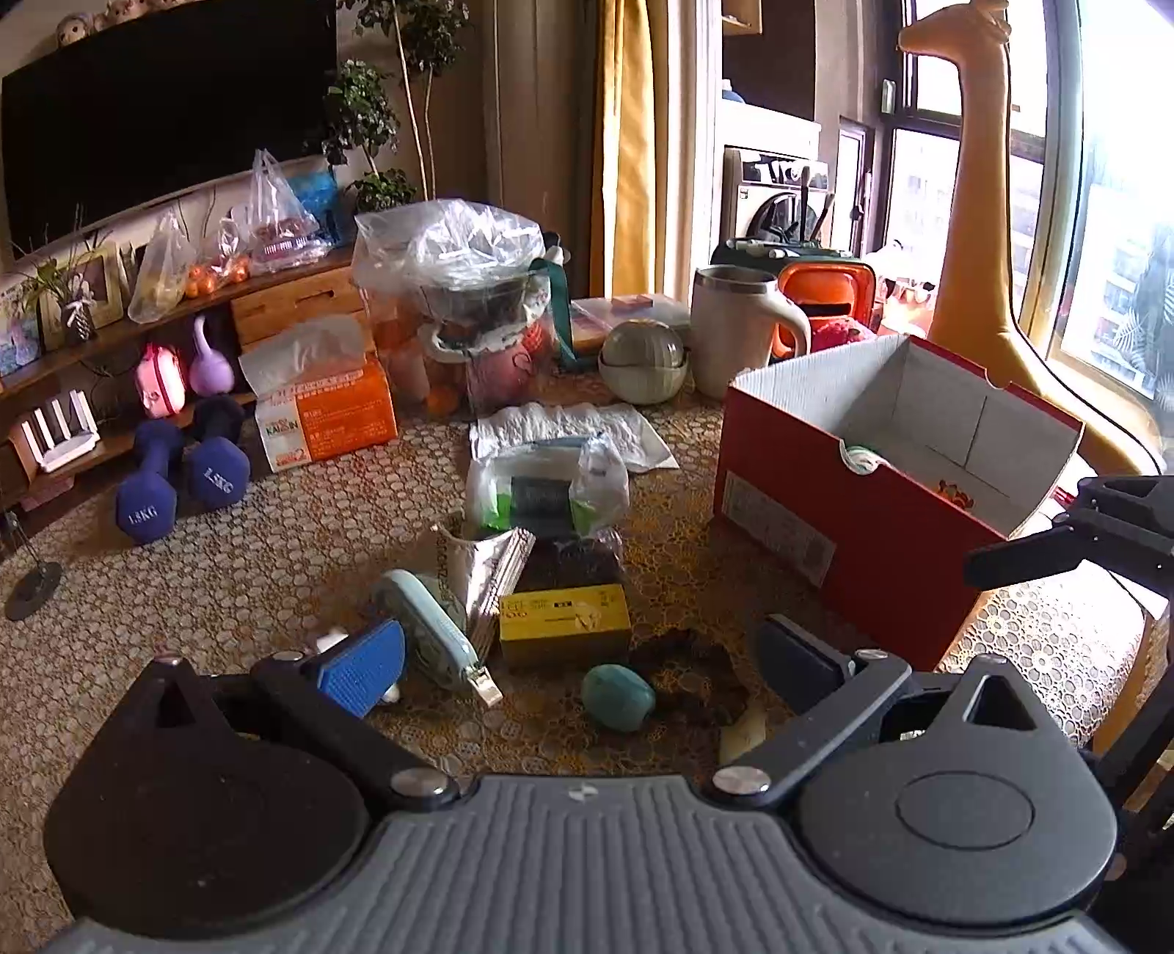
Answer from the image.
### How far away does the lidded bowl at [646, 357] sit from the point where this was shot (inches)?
20.3 inches

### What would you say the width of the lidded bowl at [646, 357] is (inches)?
3.6 inches

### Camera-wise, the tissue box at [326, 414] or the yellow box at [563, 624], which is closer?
the yellow box

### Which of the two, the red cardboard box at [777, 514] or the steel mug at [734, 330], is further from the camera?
the steel mug

